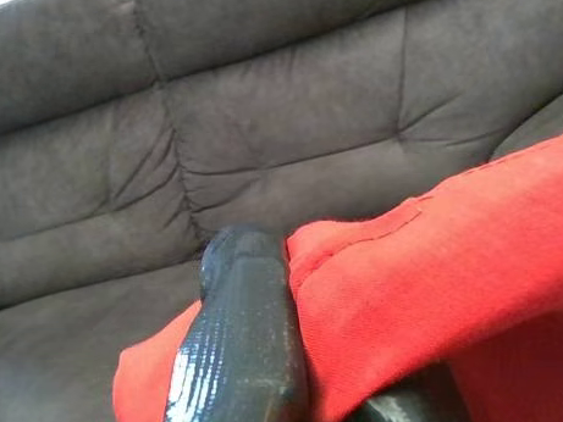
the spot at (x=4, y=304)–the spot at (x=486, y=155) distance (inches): 36
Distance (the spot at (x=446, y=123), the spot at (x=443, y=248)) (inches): 31
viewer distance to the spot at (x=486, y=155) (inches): 31
